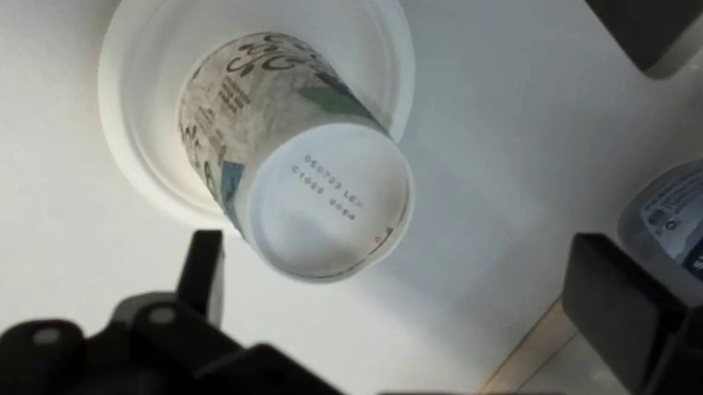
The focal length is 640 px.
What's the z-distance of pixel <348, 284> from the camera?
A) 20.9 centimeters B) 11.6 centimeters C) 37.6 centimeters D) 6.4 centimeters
C
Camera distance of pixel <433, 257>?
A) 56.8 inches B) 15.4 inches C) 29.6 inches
B
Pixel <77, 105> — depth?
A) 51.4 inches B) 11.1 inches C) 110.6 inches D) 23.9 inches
B
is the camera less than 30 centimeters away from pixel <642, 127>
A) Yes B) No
B
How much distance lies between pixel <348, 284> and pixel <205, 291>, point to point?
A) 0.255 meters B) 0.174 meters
A
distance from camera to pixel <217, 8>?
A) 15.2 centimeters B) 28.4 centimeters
B
